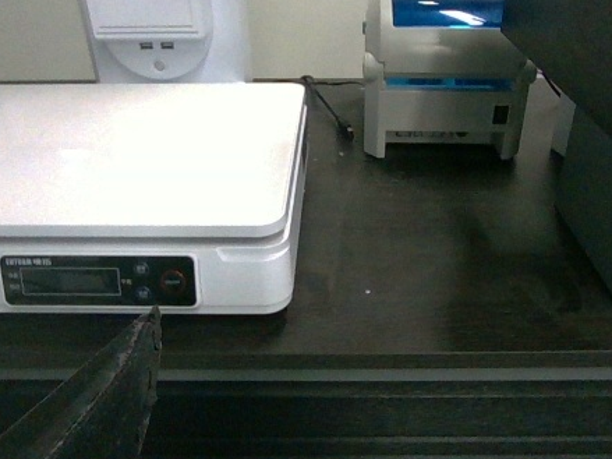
Pixel column 558, row 80 is how far from the camera?
A: 20.3 centimetres B: 72.0 centimetres C: 38.2 centimetres D: 10.8 centimetres
C
Pixel column 325, row 409 is how far from the camera?
A: 40.9 centimetres B: 20.4 centimetres C: 82.0 centimetres
A
Pixel column 326, row 251 is how far from the camera?
A: 71.7 centimetres B: 49.4 centimetres
B
